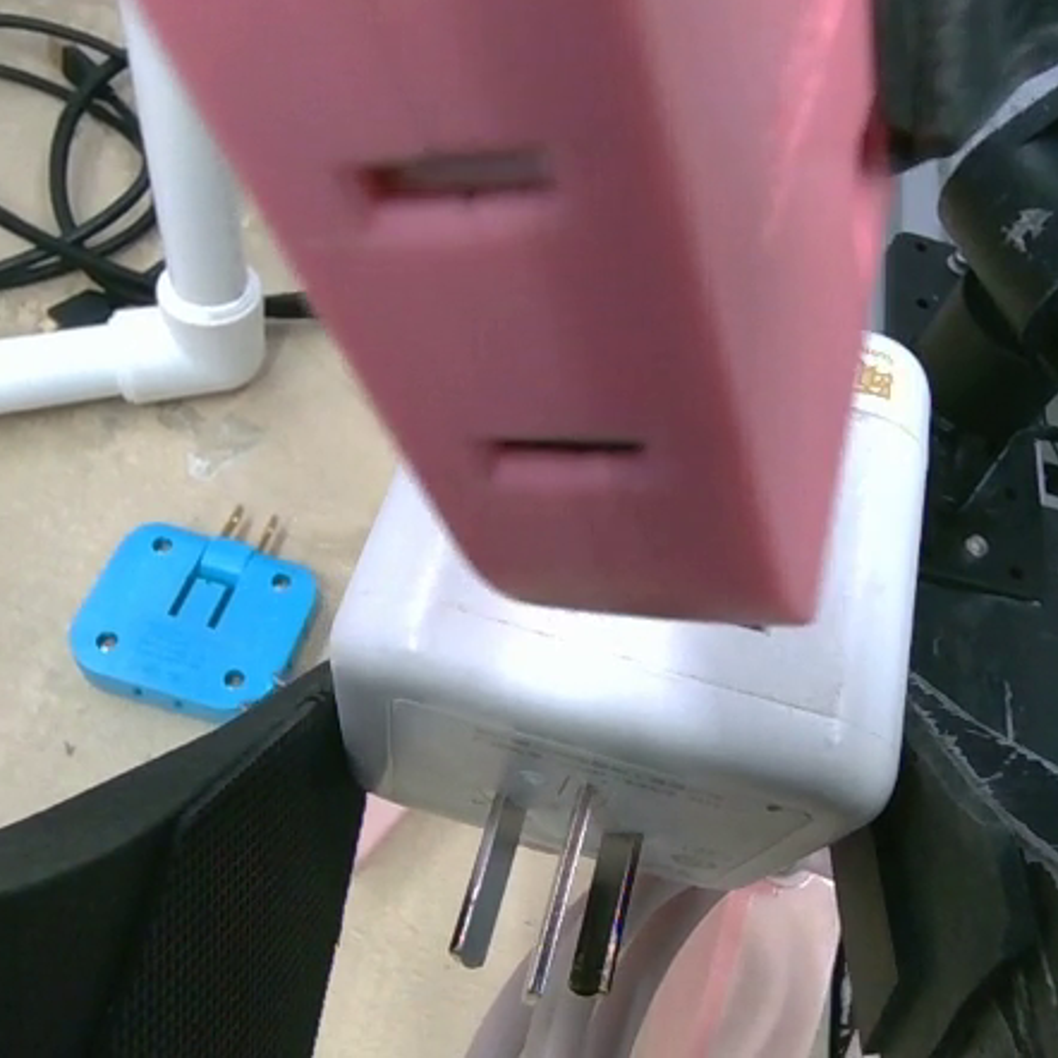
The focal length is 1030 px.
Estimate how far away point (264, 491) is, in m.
0.370
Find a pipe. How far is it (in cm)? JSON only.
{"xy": [195, 173], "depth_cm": 29.9}
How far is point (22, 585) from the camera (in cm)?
32.9
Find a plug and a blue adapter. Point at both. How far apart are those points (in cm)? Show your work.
Plug: pixel (642, 719), depth ≈ 9.3 cm
Blue adapter: pixel (192, 616), depth ≈ 32.2 cm
Offset in the image plane ≈ 14.8 cm
Depth offset = 32.2 − 9.3 = 22.9 cm
Total distance = √(offset in the image plane² + depth offset²) = √(14.8² + 22.9²) = 27.3 cm
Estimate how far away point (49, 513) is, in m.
0.345
